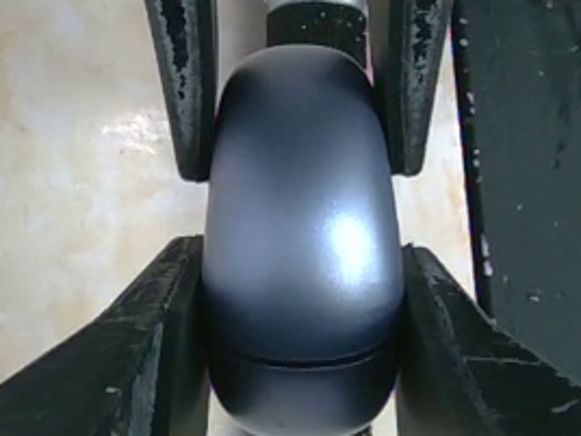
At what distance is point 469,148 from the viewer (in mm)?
409

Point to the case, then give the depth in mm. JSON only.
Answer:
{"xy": [304, 215], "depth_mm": 117}

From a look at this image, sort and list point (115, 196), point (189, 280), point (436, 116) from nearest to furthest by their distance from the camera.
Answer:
point (189, 280)
point (115, 196)
point (436, 116)

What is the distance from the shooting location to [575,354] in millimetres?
409

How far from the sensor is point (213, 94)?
133mm

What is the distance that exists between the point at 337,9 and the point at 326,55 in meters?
0.21

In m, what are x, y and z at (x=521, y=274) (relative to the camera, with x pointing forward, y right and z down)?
(0.405, 0.099, 0.024)

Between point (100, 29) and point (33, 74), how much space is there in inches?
1.25

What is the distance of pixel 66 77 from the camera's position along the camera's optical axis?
34.4 cm

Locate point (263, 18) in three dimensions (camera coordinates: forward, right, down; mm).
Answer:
(380, -11, -82)

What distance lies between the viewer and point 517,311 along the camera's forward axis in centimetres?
40.1

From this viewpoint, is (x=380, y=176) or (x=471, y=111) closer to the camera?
(x=380, y=176)

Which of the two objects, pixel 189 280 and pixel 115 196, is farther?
pixel 115 196

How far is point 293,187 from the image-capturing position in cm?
11.9

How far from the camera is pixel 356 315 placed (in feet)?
0.38

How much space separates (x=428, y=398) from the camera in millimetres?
101

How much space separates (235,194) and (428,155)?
0.943ft

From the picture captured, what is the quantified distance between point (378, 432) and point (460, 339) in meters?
0.28
